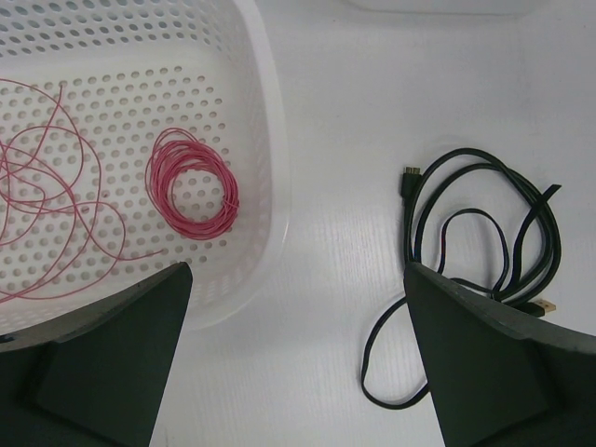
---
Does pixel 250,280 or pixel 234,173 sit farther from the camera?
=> The more distant is pixel 234,173.
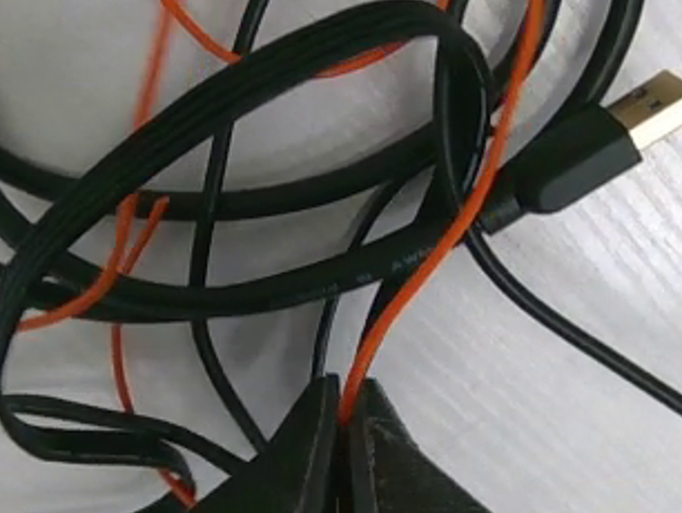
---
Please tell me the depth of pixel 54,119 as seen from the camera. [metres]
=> I'd say 0.165 m.
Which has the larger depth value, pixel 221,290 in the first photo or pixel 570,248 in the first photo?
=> Looks like pixel 570,248 in the first photo.
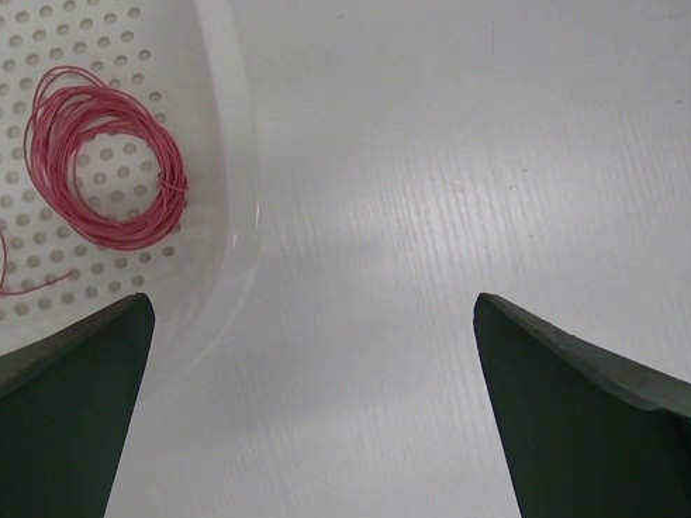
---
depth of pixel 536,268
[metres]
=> Around 0.283 m.
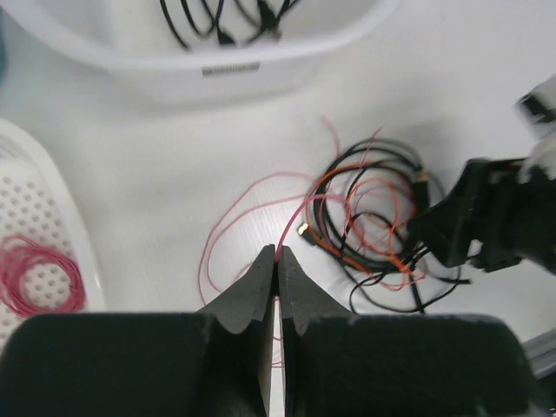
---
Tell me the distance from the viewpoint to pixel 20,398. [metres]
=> That's 0.029 m.
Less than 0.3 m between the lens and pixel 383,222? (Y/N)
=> N
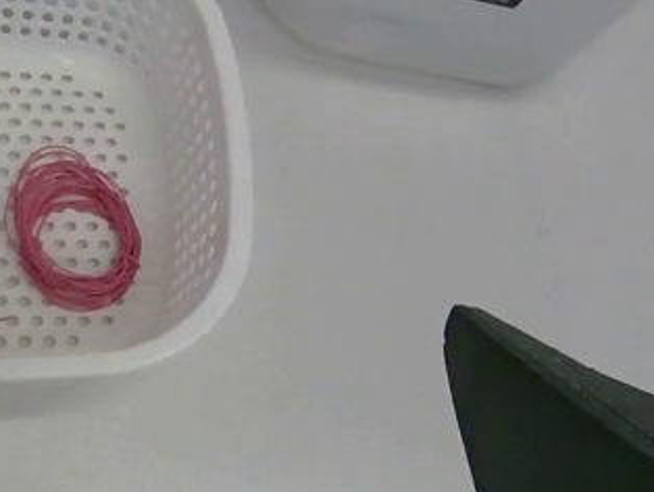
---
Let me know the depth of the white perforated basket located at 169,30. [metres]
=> Looks like 0.433 m.
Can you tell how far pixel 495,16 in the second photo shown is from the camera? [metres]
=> Somewhere near 0.155 m.
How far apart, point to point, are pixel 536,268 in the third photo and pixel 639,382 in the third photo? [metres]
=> Roughly 0.200 m in a straight line.
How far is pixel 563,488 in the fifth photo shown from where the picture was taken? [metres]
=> Estimated at 0.106 m.
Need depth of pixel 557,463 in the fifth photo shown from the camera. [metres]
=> 0.108 m, roughly.
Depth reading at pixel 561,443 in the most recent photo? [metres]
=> About 0.107 m.
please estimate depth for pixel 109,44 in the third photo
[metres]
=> 0.260 m from the camera.
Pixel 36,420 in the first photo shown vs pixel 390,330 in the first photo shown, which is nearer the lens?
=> That's pixel 36,420 in the first photo shown.
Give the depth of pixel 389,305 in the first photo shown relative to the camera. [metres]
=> I'd estimate 0.302 m.
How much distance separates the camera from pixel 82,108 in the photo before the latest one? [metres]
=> Roughly 0.341 m from the viewpoint.
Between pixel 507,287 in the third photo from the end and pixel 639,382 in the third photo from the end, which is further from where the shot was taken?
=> Pixel 507,287 in the third photo from the end is deeper.
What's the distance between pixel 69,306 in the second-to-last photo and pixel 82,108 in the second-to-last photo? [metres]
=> Roughly 0.196 m in a straight line.
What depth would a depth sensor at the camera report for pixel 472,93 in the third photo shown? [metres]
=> I'd estimate 0.277 m.
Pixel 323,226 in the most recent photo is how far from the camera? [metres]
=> Depth: 0.485 m.
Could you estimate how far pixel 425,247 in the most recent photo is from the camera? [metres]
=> 0.502 m or so.
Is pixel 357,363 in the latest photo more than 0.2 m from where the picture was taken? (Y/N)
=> Y
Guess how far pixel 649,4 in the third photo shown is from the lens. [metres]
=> Depth: 0.280 m.
